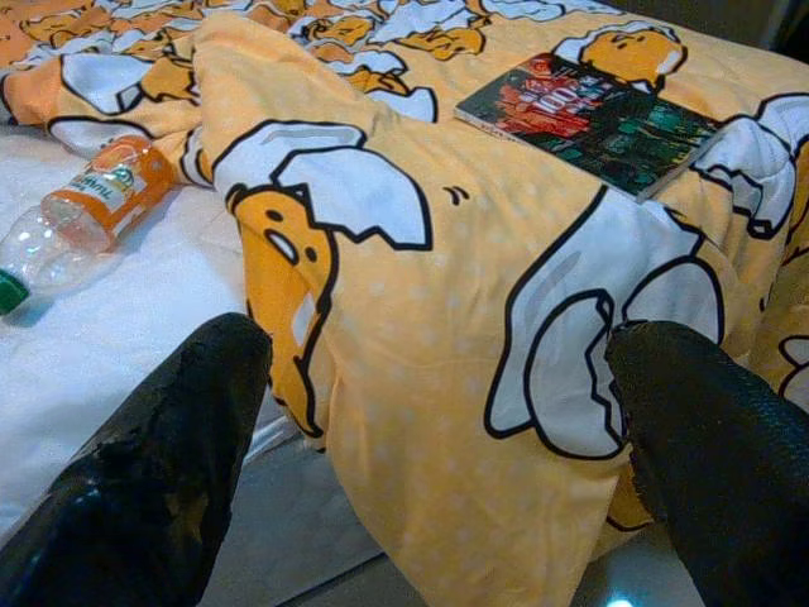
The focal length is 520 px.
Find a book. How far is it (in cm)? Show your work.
Pixel: (616, 132)
Edges: (497, 78), (687, 165)
Size in the image = √((687 - 497)² + (165 - 78)²) = 209 px
Physical size ≈ 19.7 cm
Depth = focal length · physical size / size in the image = 520 · 19.7 / 209 = 49.0 cm
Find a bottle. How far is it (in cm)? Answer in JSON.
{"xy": [52, 247], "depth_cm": 38.3}
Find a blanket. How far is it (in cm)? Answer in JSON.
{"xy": [443, 275], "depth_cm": 33.9}
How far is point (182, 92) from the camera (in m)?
0.553
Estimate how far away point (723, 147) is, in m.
0.438
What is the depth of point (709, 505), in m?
0.071
